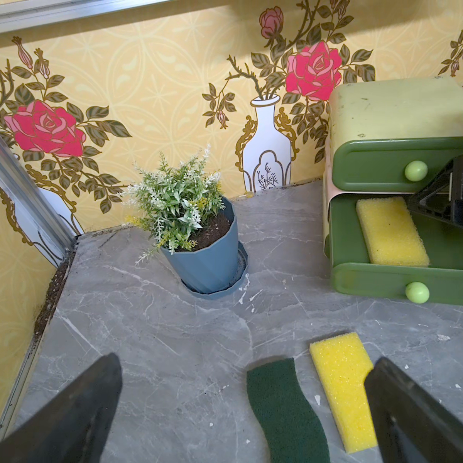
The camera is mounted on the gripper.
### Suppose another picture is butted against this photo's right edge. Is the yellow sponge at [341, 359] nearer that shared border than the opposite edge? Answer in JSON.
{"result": "yes"}

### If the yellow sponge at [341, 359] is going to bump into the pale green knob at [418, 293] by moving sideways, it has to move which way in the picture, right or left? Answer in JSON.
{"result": "right"}

